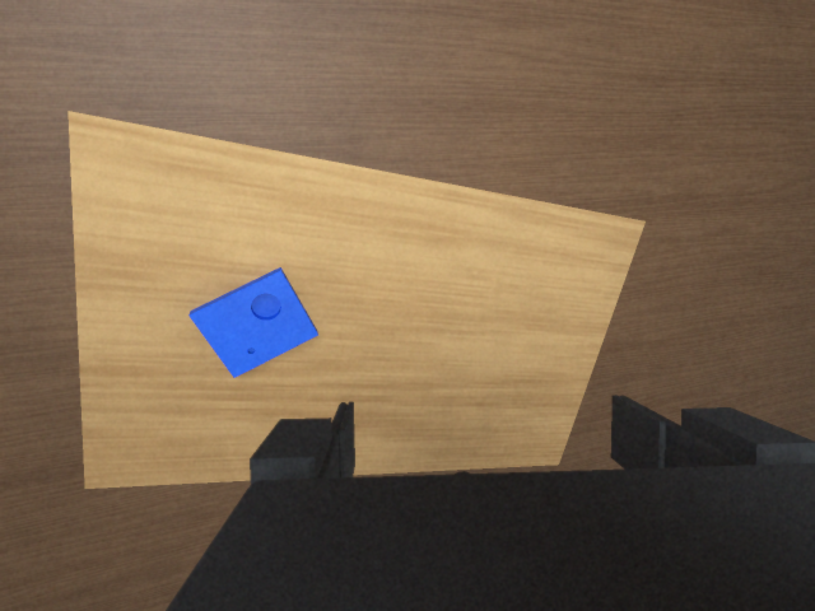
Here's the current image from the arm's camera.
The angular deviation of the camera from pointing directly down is 27 degrees.
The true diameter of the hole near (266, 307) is 0.7 inches.
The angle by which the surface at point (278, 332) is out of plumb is 90 degrees.
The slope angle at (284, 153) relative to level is 2 degrees.
